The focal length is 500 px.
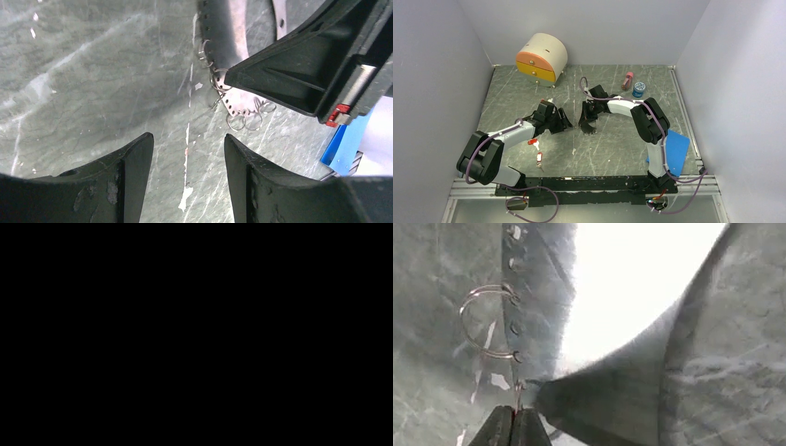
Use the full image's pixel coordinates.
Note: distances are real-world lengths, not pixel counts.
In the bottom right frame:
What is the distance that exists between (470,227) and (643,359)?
67mm

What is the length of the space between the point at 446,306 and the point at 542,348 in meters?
0.044

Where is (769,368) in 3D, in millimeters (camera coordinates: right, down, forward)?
(39, 8, 115)

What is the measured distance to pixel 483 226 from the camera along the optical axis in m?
0.148

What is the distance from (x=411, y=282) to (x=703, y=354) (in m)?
0.111

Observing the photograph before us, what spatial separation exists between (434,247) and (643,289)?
78 millimetres

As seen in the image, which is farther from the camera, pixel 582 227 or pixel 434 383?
pixel 434 383

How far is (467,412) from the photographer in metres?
0.190

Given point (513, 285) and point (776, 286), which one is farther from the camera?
point (513, 285)

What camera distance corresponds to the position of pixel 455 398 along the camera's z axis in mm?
192

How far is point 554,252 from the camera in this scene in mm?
136

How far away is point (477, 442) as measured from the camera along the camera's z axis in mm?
107

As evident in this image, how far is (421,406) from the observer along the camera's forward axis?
0.209 meters

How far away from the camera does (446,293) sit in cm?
17.0

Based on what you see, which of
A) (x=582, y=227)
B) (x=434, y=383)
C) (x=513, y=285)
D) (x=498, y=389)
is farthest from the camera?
(x=434, y=383)

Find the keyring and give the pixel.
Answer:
[463, 316]

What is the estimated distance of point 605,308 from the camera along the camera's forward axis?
133 mm

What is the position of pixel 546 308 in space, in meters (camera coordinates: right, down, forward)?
(-0.013, -0.007, 0.145)
